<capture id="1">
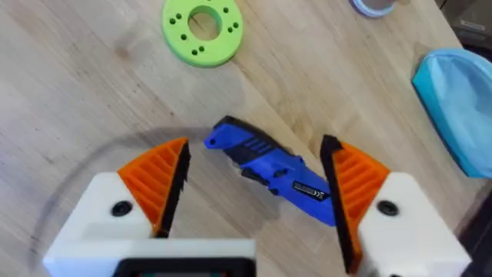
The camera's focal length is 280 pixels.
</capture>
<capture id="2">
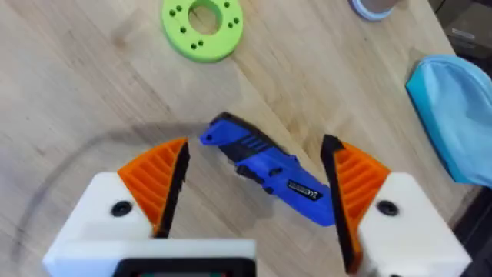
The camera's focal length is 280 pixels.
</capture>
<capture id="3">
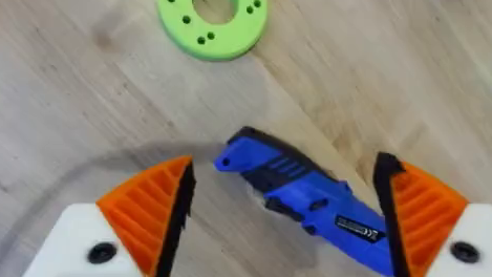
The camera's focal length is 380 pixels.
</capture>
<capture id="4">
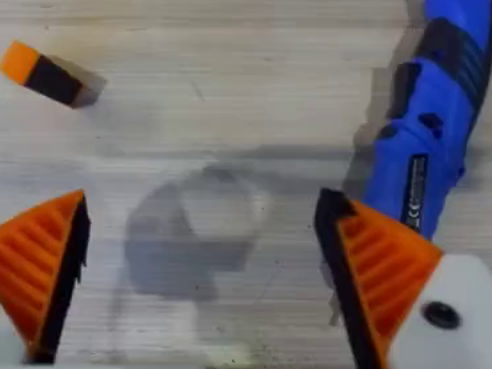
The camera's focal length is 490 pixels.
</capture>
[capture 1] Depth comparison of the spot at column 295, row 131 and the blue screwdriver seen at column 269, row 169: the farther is the spot at column 295, row 131.
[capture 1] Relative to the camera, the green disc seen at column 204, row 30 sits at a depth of 32.2 centimeters.
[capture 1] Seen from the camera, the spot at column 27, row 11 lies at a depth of 26.9 centimeters.
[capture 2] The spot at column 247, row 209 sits 34.8 centimeters from the camera.
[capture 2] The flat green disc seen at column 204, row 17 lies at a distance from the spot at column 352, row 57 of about 21.0 centimeters.
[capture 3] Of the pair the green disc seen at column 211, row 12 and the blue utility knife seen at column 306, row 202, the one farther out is the green disc.
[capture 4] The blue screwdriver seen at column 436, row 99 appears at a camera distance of 30.0 centimeters.
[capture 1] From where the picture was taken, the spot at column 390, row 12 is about 40.8 centimeters away.
